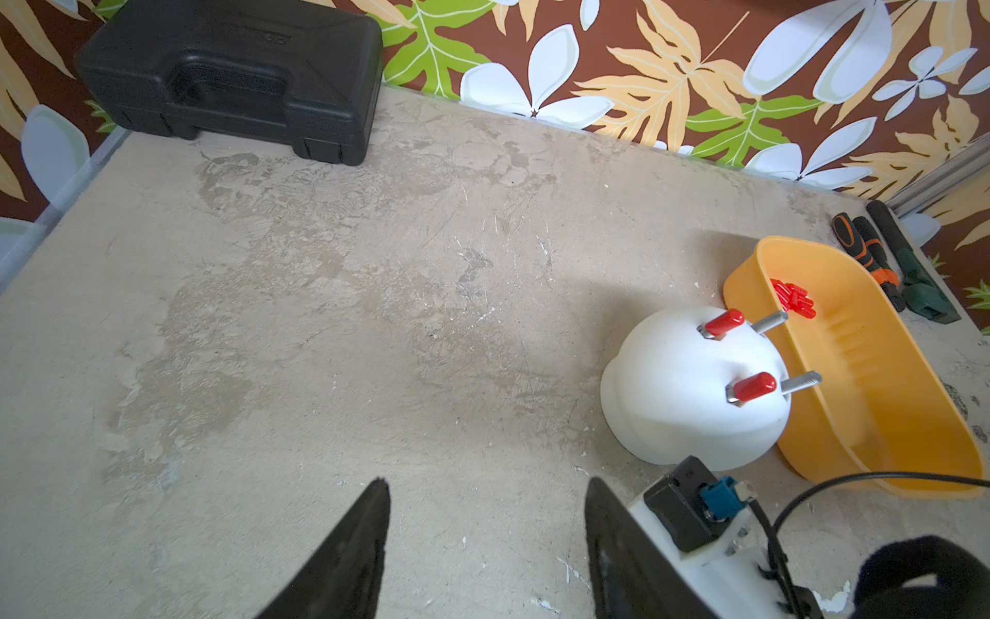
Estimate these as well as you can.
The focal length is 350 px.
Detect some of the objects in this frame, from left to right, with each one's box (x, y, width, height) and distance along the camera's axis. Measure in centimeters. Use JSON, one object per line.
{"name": "black plastic case", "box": [75, 0, 308, 166], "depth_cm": 33.9}
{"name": "white dome", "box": [601, 307, 189, 163], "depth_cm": 23.7}
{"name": "small red plastic piece", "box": [703, 309, 43, 29], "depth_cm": 22.1}
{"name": "yellow plastic bin", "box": [723, 237, 264, 262], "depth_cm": 37.1}
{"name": "small red plastic piece", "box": [733, 372, 44, 30], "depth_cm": 20.8}
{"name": "black orange hand tool", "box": [832, 213, 74, 99], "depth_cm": 51.3}
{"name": "black orange hand tool", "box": [853, 216, 54, 96], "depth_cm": 53.6}

